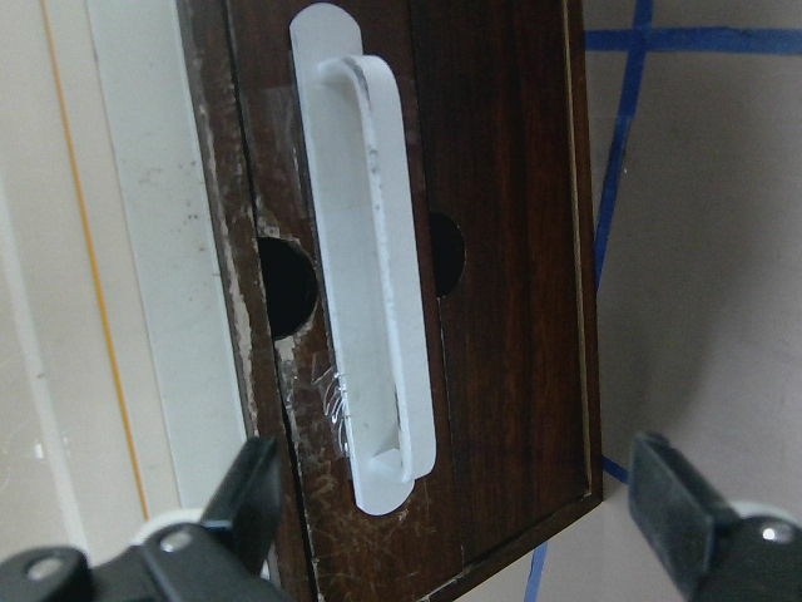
How much does the wrist need to advance for the fingertips to be even with the handle at (346, 88) in cm? Number only.
=> 7.7
Say the move that gets the fingers lined up with the handle at (346, 88). [cm]
=> 3.7 left / 10.2 up
